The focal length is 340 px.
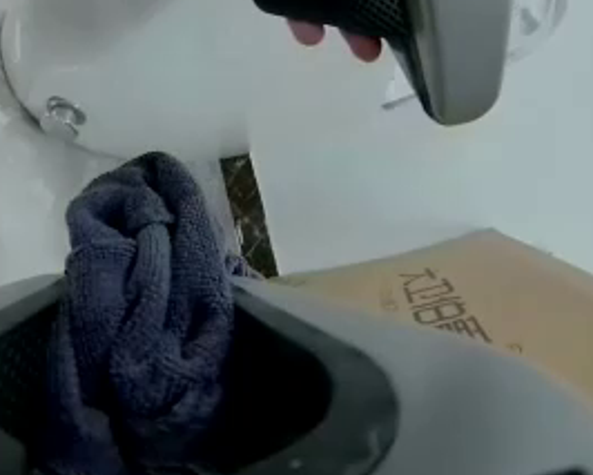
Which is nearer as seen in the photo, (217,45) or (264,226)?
(217,45)

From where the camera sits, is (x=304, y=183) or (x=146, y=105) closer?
(x=146, y=105)

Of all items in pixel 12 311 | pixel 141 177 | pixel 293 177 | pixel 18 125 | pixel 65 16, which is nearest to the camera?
pixel 12 311

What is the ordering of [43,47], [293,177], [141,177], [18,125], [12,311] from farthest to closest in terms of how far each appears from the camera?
[293,177] → [18,125] → [43,47] → [141,177] → [12,311]

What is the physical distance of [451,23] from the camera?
0.10 m

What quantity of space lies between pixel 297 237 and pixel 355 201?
178 mm

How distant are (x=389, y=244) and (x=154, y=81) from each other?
76.6 cm

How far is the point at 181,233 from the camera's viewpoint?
0.331 ft

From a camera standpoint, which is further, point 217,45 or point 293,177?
point 293,177

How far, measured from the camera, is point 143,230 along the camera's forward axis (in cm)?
9.6

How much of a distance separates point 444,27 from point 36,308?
5.67 inches

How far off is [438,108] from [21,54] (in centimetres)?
38.8

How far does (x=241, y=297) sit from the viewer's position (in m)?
0.10

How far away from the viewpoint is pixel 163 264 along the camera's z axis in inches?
3.76

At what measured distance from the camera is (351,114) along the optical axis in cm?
59.8

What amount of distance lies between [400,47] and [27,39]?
13.90 inches

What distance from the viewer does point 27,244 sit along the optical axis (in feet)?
1.00

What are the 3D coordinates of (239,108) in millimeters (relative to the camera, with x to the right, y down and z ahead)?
(-65, -159, 406)

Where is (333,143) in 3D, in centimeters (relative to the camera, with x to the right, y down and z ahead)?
(10.2, -23.3, 89.6)

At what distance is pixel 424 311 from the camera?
0.54 meters

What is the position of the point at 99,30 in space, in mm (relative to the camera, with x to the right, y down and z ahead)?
(-163, -177, 219)

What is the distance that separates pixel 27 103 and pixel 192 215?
0.35 metres

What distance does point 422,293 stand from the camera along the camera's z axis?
60.7cm
